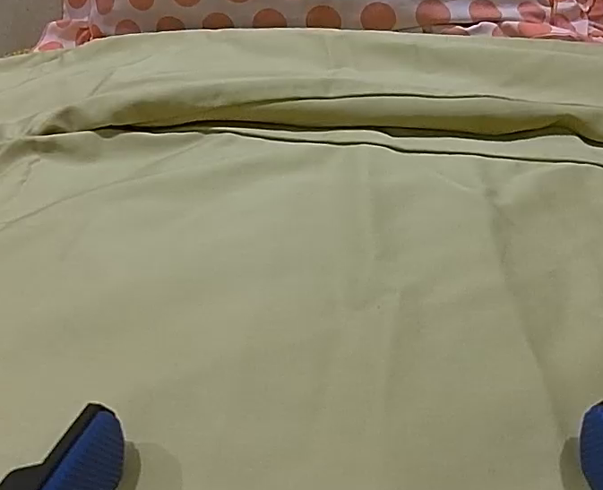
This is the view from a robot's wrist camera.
Which is closer: point 219,415, point 252,178? Answer: Point 219,415.
Along the viewing direction, how far away is point 528,435? Round it. Answer: 11 cm.
Depth of point 363,340 from the viewer? Round it. Answer: 14 cm.
How far from the camera would you say point 101,388 is? Round it. Answer: 13 cm.
